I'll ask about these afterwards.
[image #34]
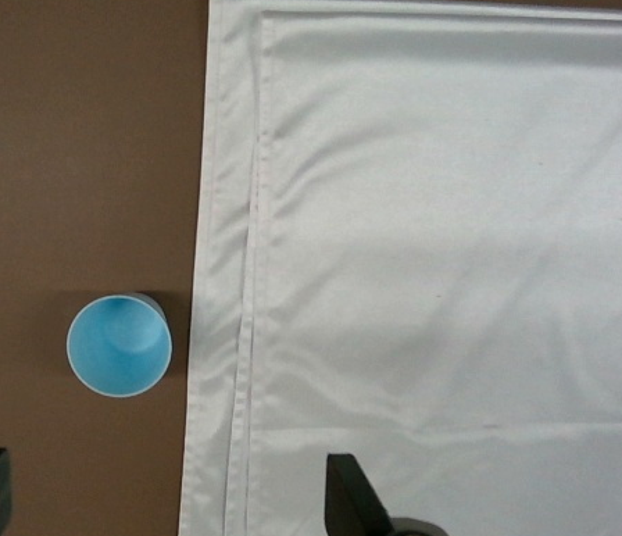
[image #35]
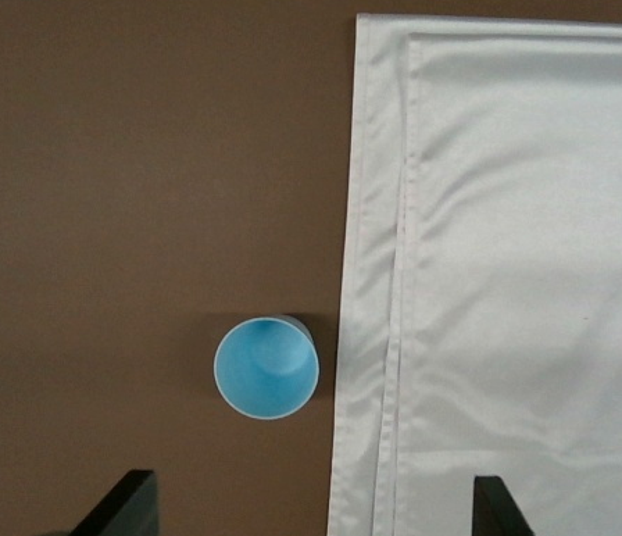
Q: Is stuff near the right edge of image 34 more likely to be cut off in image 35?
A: Yes
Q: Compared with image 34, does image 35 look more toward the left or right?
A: Left
